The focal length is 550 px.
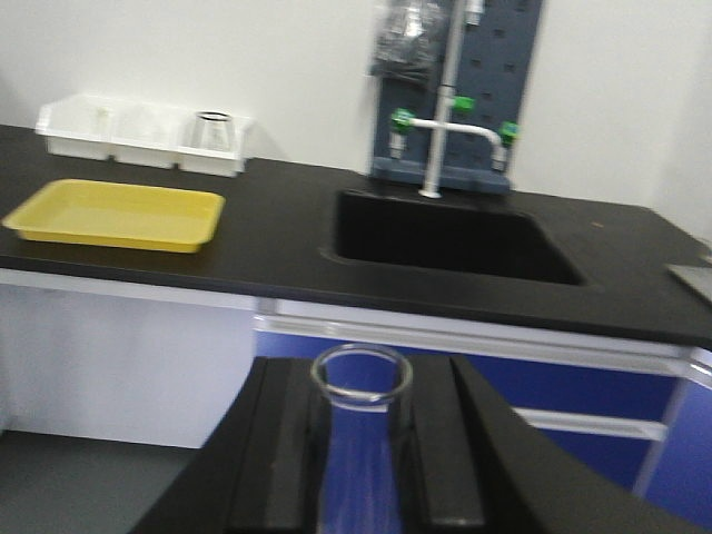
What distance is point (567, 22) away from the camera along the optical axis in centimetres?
146.0

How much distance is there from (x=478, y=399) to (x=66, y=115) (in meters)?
1.572

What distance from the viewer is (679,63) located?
1509 millimetres

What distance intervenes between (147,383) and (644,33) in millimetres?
1563

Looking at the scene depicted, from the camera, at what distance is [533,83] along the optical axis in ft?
4.978

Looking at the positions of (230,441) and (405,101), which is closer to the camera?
(230,441)

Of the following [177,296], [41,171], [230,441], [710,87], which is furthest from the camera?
[710,87]

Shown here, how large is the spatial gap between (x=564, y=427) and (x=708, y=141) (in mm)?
882

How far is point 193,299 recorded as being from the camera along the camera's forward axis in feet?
3.010

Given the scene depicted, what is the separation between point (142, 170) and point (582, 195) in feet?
4.033

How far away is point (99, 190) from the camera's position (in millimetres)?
1131

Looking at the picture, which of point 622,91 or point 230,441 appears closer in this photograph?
point 230,441

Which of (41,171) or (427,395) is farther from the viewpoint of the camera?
(41,171)

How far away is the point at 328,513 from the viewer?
0.329 ft

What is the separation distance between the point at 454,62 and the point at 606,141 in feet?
1.816

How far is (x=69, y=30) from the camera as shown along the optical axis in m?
1.437

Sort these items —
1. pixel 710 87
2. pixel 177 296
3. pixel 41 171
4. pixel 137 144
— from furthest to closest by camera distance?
1. pixel 710 87
2. pixel 137 144
3. pixel 41 171
4. pixel 177 296

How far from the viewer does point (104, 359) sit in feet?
4.289

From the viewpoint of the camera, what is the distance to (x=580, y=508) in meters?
0.070

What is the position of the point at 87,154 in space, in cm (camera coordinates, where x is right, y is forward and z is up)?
(-65.6, 136.0, 23.4)

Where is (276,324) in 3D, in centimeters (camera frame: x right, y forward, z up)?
(-13.7, 95.9, -13.1)

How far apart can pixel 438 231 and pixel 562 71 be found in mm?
558

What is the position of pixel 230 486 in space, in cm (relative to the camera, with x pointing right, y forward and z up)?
(-1.8, 8.0, -3.4)
